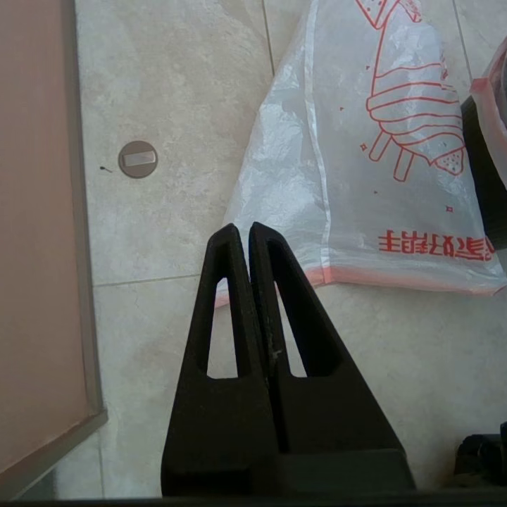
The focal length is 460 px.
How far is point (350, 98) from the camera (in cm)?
54.2
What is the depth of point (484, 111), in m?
0.44
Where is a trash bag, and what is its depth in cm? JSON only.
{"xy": [355, 180], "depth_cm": 57.6}
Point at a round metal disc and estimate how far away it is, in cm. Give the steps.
Pixel: (136, 153)
Endpoints: (118, 159), (157, 159)
Apparent span = 157 - 118 = 39 px
Real span: about 5.9 cm
Distance from the camera = focal length * real span / apparent span = 460 * 5.9 / 39 = 69.6 cm
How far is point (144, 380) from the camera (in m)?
0.63
